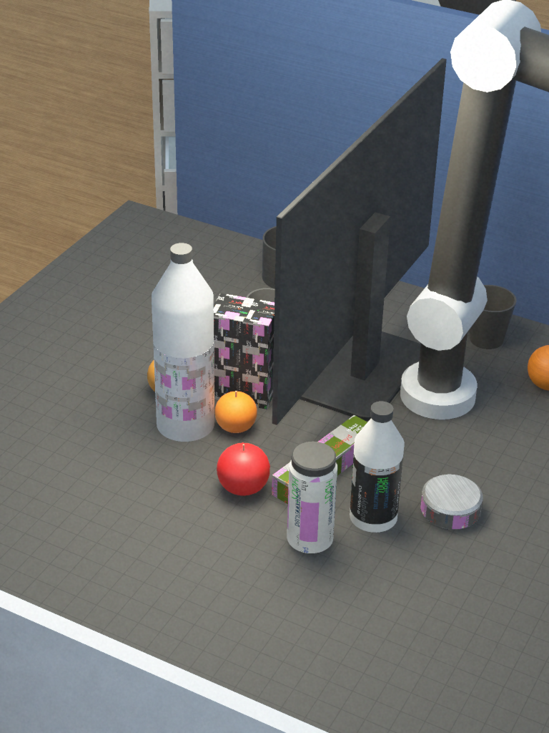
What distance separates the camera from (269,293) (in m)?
2.317

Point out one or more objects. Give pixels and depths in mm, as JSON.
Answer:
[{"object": "monitor", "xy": [355, 260], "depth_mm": 2114}, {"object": "bottle", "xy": [377, 472], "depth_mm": 1908}]

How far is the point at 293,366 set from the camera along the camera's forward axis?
201.3 cm

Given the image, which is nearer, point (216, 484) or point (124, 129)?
point (216, 484)

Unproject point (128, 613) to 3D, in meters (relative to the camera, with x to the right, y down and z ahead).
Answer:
(-0.190, 0.320, 1.845)

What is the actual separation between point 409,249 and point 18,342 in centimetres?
65.7

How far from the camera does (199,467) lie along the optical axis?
2.077m

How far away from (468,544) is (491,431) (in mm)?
252

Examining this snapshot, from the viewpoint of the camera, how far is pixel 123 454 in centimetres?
209.9

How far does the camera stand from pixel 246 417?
2110 mm

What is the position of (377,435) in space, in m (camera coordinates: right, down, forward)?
(0.136, 0.092, 1.890)

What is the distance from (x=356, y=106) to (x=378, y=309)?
1.757 feet

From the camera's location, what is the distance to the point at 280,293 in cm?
189.0

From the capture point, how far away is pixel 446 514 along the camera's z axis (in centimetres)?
196.1

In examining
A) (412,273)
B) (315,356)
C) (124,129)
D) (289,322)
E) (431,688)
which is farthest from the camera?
(124,129)

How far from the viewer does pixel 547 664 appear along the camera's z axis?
1787 mm

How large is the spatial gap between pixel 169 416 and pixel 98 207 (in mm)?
1997

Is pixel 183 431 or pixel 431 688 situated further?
pixel 183 431
